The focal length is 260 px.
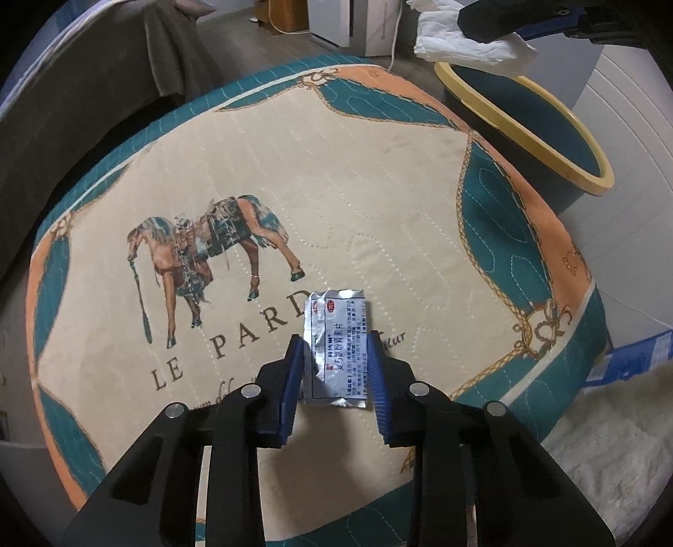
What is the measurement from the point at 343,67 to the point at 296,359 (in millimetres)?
298

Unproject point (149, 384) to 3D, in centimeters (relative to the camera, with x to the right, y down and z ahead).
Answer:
(-11.3, 6.4, 11.6)

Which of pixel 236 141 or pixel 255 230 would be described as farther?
pixel 236 141

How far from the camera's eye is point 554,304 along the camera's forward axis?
119mm

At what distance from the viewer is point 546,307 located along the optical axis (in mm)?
119

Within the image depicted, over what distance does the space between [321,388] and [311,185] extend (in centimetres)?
12.4

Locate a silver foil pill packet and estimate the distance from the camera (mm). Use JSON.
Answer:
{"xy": [336, 349], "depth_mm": 117}

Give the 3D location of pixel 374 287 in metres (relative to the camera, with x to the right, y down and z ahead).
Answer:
(0.020, 0.005, 0.136)

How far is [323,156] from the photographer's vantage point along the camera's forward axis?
173 mm

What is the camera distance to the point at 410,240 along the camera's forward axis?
144 mm

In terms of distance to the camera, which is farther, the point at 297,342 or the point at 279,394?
the point at 297,342

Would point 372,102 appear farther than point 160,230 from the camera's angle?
Yes

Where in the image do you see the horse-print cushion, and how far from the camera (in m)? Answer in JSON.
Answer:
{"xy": [294, 177], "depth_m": 0.168}

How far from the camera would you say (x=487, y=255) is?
13.6 centimetres

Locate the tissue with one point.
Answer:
(467, 40)

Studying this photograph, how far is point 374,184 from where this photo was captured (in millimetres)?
161

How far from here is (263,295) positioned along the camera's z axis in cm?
13.7

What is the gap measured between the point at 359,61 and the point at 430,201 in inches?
9.31

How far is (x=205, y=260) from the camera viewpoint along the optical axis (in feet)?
0.479

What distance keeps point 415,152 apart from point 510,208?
80mm
